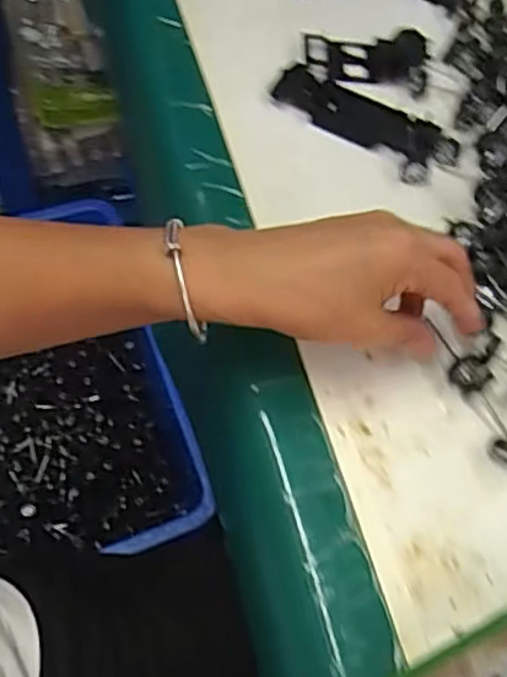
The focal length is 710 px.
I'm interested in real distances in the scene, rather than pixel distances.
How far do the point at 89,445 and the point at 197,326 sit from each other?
29.15 inches

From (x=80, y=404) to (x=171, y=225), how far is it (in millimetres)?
781

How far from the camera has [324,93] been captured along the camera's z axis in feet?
1.67

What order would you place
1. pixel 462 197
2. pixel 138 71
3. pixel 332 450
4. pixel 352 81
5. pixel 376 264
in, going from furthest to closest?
pixel 138 71, pixel 352 81, pixel 462 197, pixel 332 450, pixel 376 264

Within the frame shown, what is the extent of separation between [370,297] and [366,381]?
7.2 centimetres

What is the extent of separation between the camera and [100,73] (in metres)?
0.85

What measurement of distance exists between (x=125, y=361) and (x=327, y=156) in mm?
745

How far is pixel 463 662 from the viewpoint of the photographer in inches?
12.17

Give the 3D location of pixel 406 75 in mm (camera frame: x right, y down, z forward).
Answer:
(116, -199, 513)

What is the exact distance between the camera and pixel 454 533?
364 millimetres

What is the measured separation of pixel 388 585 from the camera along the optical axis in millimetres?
347

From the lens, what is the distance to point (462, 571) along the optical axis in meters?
0.36

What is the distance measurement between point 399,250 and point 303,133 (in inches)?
7.49

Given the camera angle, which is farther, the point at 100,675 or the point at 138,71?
the point at 138,71

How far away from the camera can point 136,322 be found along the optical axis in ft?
1.20

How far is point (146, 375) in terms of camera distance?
1185mm

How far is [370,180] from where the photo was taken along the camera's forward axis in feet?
1.57

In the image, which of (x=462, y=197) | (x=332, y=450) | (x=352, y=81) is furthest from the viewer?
(x=352, y=81)

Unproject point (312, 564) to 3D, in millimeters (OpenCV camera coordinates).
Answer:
(29, 108, 355)

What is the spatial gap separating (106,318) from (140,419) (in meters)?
0.78

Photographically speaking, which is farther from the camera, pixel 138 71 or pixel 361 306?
pixel 138 71

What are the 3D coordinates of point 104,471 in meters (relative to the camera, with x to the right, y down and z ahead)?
(-0.209, 0.185, 1.056)

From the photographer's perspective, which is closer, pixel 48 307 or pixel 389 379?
pixel 48 307
